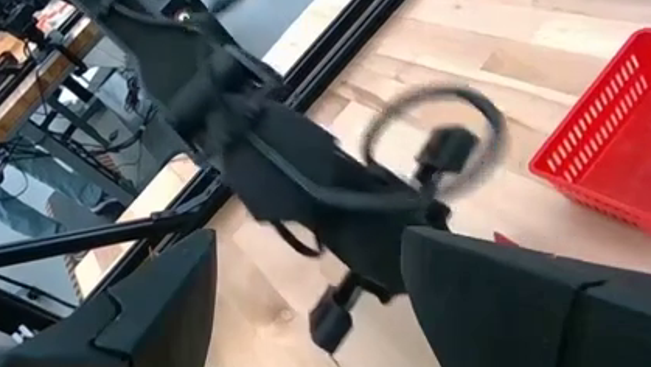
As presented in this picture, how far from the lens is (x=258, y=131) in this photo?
0.31 meters

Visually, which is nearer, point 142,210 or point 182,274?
point 182,274

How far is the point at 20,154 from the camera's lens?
174.0 centimetres

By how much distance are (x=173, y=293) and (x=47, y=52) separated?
1886 mm

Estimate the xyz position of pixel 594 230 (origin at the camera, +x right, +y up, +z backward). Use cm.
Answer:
(20.8, -3.6, -41.9)

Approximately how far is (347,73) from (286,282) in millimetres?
307

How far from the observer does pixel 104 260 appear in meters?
0.75

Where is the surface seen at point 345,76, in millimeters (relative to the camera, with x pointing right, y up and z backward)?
(26, 147, -697)

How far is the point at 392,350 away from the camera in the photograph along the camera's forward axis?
448mm

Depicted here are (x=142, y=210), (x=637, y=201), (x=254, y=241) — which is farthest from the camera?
(x=142, y=210)

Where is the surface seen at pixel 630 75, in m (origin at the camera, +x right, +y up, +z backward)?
(0.247, 0.089, -0.437)

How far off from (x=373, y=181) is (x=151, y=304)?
256 mm

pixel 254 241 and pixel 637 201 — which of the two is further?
pixel 254 241

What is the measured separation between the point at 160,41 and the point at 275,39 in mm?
2383

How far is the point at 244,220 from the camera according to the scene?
64.2 centimetres

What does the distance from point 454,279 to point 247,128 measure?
0.801 feet

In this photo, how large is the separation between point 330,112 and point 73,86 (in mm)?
2898

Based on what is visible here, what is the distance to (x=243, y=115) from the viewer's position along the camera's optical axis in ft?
1.04

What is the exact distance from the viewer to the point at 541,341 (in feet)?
0.22

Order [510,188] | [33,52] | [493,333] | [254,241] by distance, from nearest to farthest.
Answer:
1. [493,333]
2. [510,188]
3. [254,241]
4. [33,52]

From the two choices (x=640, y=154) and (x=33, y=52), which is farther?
(x=33, y=52)

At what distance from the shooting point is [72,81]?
3015 mm

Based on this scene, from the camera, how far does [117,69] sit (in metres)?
3.03
